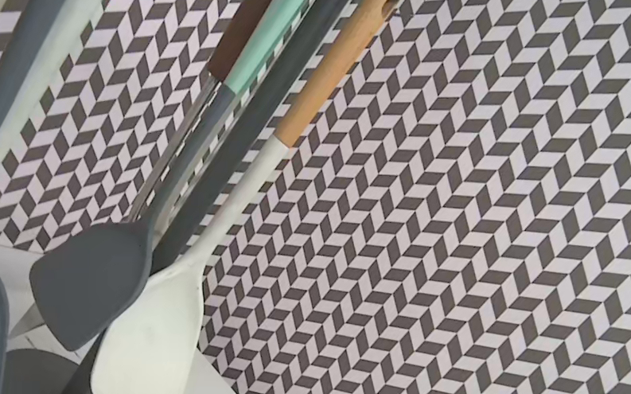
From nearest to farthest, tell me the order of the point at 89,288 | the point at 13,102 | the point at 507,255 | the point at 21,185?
the point at 13,102 < the point at 89,288 < the point at 21,185 < the point at 507,255

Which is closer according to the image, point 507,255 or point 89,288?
point 89,288

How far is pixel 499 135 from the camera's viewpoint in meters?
0.771

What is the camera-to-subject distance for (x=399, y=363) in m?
0.740

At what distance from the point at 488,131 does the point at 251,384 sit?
1.533ft

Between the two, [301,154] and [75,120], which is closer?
[75,120]

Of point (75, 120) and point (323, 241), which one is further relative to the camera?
point (323, 241)

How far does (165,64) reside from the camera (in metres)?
0.693

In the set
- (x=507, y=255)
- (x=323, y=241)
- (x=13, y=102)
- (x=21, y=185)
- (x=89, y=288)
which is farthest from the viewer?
(x=323, y=241)

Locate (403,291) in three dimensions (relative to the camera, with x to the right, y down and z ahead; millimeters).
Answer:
(120, 128, 761)

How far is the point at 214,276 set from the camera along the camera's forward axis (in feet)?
2.791

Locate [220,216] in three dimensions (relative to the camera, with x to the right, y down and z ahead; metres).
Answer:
(-0.075, 0.016, 0.426)

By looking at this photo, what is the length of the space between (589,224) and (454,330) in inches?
7.62

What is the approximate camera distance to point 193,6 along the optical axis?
26.96 inches

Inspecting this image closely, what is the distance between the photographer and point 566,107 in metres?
0.755

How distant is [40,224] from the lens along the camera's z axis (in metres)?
0.651

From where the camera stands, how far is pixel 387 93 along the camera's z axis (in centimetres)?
82.9

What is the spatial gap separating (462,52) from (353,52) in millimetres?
441

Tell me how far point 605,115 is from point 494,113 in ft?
0.397

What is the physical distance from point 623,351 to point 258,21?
561 mm

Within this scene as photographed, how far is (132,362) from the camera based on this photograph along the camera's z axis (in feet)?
1.317

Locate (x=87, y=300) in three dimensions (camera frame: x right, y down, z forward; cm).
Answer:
(-17.5, 7.4, 38.7)

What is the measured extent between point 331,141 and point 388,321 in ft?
0.861
